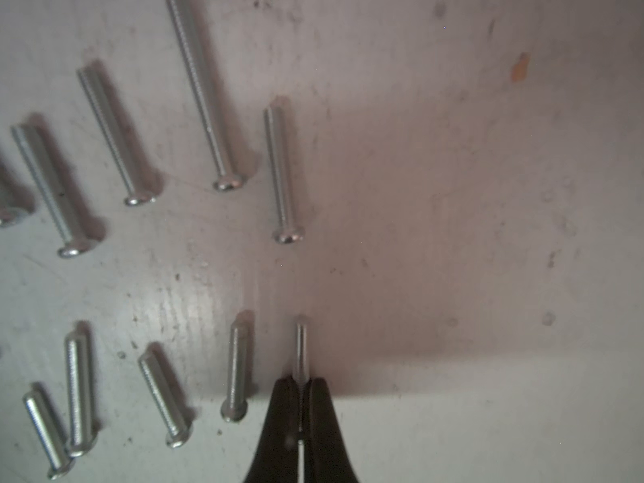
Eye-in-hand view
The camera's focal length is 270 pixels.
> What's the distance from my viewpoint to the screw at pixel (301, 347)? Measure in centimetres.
9.1
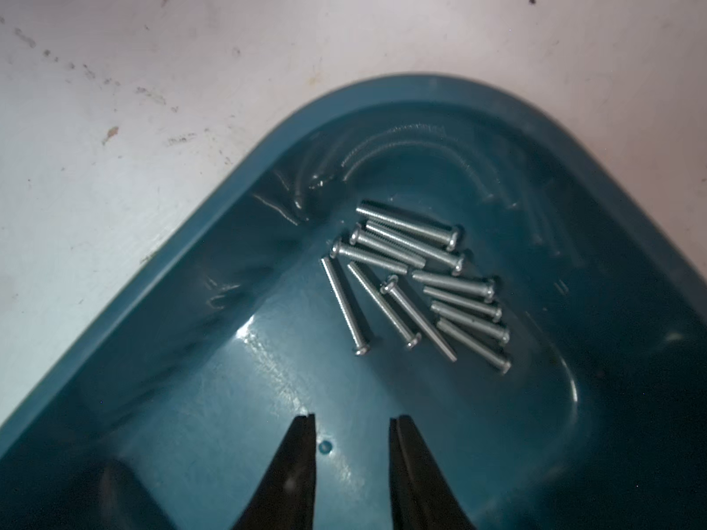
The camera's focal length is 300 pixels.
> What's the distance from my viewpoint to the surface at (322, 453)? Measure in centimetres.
13.9
